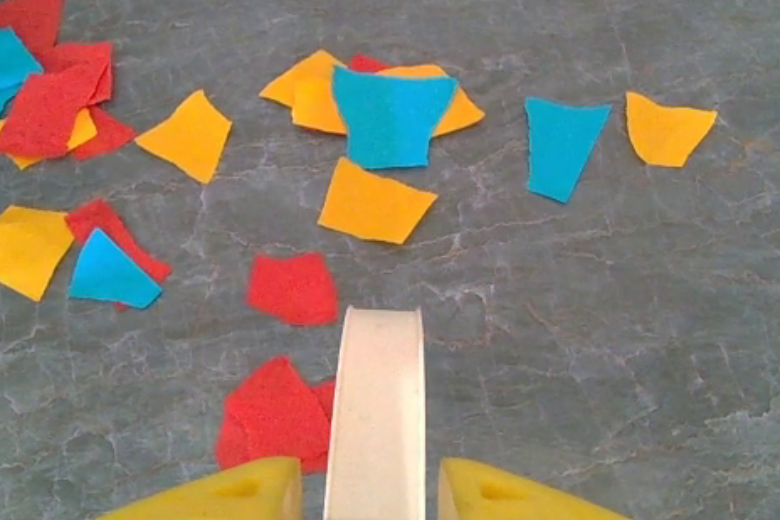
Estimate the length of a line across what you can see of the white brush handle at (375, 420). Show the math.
Real size ≈ 2.2 cm
Edge pixels: (331, 418), (424, 423)
Apparent size = √((424 − 331)² + (423 − 418)²) = 93 px
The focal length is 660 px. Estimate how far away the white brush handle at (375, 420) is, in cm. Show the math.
Distance = focal length × real size ÷ apparent size = 660 × 2.2 ÷ 93 = 15.6 cm
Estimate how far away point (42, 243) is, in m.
0.341
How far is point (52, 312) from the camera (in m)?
0.322
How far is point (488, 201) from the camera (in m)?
0.345
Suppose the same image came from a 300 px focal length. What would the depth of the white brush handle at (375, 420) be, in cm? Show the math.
Distance = focal length × real size ÷ apparent size = 300 × 2.2 ÷ 93 = 7.1 cm
